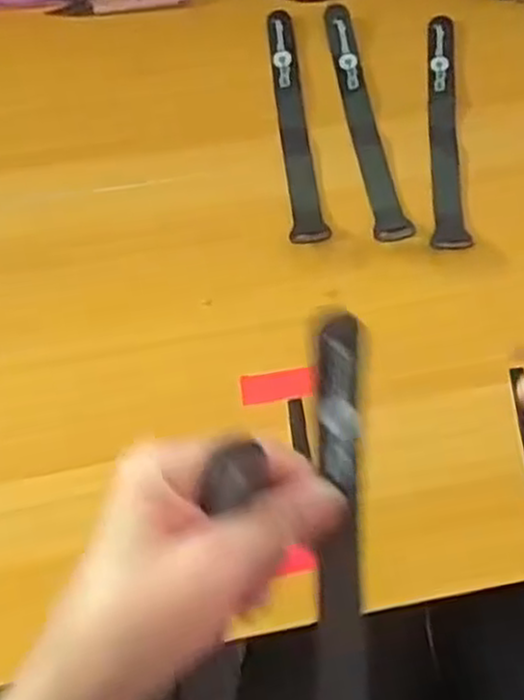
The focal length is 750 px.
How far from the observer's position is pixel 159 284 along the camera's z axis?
495 mm

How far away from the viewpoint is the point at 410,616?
1.681ft

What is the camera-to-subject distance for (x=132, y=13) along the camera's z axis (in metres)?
0.574

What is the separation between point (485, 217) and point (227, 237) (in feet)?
0.565

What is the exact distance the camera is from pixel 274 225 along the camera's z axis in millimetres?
506

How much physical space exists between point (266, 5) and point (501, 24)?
0.578 feet

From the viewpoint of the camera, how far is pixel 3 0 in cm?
59.1

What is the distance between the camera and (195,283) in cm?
49.7

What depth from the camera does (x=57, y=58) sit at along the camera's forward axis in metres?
0.559

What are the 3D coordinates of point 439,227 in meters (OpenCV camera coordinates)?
(0.121, -0.082, 0.490)

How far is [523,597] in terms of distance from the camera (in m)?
0.492

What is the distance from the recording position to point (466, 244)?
0.481 metres

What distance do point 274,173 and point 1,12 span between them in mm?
239

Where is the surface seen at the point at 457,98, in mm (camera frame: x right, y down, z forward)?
(142, -180, 524)

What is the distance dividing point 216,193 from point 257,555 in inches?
11.85

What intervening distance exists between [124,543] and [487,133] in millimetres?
388

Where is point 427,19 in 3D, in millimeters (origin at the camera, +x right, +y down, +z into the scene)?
(126, -246, 548)

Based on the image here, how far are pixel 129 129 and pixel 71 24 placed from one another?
0.103 metres
